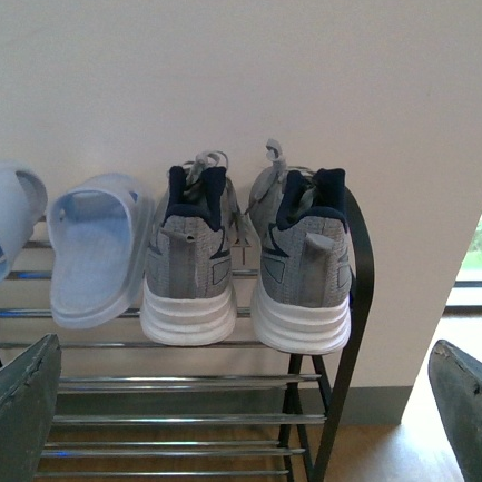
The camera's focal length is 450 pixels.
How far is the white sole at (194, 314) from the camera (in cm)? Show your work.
Physical span ≈ 7.8 cm
Opposite edges: (140, 312), (235, 316)
Span in pixels = √((235 - 140)² + (316 - 312)²) = 95 px
Depth = focal length × physical span / span in pixels = 450 × 7.8 / 95 = 36.9 cm
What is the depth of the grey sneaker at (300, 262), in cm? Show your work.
Physical span ≈ 14.3 cm
Opposite edges: (297, 168), (303, 353)
Span in pixels = √((303 - 297)² + (353 - 168)²) = 185 px
Depth = focal length × physical span / span in pixels = 450 × 14.3 / 185 = 34.8 cm
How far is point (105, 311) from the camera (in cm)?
36.9
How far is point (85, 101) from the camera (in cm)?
50.2
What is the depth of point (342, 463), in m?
0.851
